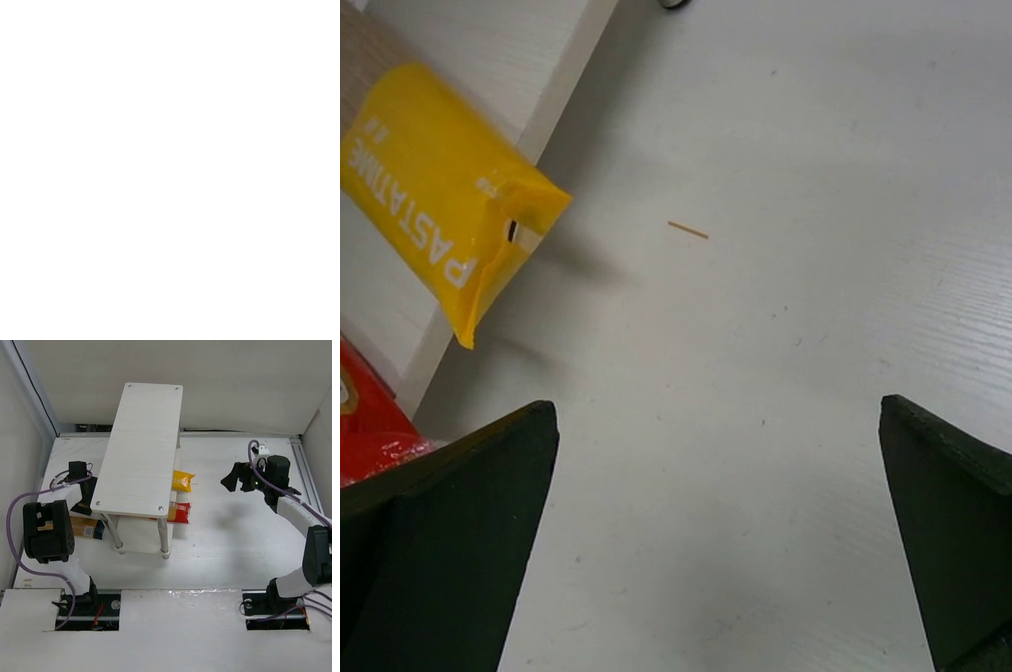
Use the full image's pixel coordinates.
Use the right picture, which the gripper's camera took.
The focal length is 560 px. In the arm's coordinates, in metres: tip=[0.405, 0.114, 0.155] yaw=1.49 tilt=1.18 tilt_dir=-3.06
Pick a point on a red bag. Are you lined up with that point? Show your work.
Red bag: at (347, 426)
Spot straight below the gripper: (829, 445)
Error right in the image ≈ -0.196 m
Error up in the image ≈ 0.010 m
Image right, in the arm's axes = (cos(yaw), sin(yaw)) = (cos(1.49), sin(1.49)) = (0.081, 0.997)
Image up, in the arm's axes = (-sin(yaw), cos(yaw)) = (-0.997, 0.081)
Move = error right · image right + error up · image up = -0.196 · (0.081, 0.997) + 0.010 · (-0.997, 0.081) = (-0.026, -0.195) m
New position = tip + move = (0.405, 0.114) + (-0.026, -0.195) = (0.379, -0.081) m
Length of the move = √((-0.026)² + (-0.195)²) = 0.197 m
Lined up (within 0.02 m)? 0.197 ≥ 0.02, so no
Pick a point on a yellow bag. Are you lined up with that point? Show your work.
Yellow bag: at (439, 221)
Spot straight below the gripper: (829, 445)
Error right in the image ≈ -0.145 m
Error up in the image ≈ 0.097 m
Image right, in the arm's axes = (cos(yaw), sin(yaw)) = (cos(1.49), sin(1.49)) = (0.081, 0.997)
Image up, in the arm's axes = (-sin(yaw), cos(yaw)) = (-0.997, 0.081)
Move = error right · image right + error up · image up = -0.145 · (0.081, 0.997) + 0.097 · (-0.997, 0.081) = (-0.108, -0.137) m
New position = tip + move = (0.405, 0.114) + (-0.108, -0.137) = (0.297, -0.023) m
Length of the move = √((-0.108)² + (-0.137)²) = 0.174 m
Lined up (within 0.02 m)? 0.174 ≥ 0.02, so no
